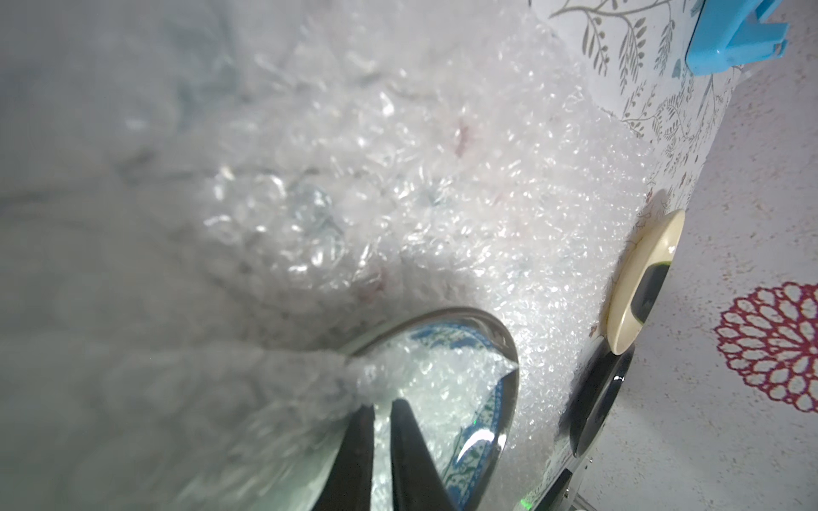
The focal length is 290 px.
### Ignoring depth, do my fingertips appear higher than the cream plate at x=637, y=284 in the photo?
no

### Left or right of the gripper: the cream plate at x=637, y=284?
right

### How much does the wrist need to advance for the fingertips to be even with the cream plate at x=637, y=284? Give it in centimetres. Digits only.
17

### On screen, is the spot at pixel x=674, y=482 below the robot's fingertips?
yes

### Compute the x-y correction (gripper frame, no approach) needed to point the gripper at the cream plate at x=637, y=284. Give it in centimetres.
right by 23, down by 6

